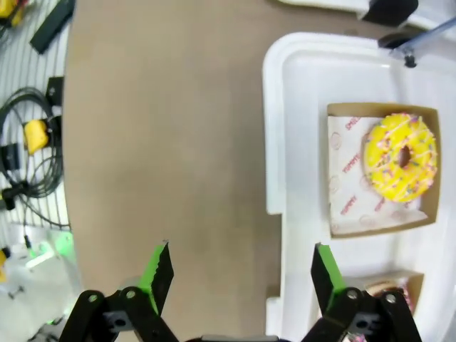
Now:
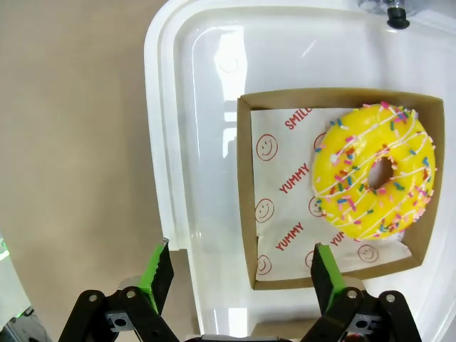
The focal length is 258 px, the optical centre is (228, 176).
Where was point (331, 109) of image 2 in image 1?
[371, 118]
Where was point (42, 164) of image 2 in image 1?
[143, 155]
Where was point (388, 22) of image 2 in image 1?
[405, 64]
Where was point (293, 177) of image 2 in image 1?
[350, 162]
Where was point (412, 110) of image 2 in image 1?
[420, 116]
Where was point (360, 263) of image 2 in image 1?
[393, 222]
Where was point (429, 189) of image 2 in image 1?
[434, 166]
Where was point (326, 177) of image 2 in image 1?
[375, 156]
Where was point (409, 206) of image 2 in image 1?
[423, 175]
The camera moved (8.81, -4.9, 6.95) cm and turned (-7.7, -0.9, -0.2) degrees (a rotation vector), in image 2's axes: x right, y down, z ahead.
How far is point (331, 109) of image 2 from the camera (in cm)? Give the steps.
In image 1: (371, 118)
Lens distortion: too large to triangulate
Estimated depth ≈ 16.0 cm
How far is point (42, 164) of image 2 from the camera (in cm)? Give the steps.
In image 1: (143, 155)
Lens distortion: too large to triangulate
Estimated depth ≈ 20.2 cm
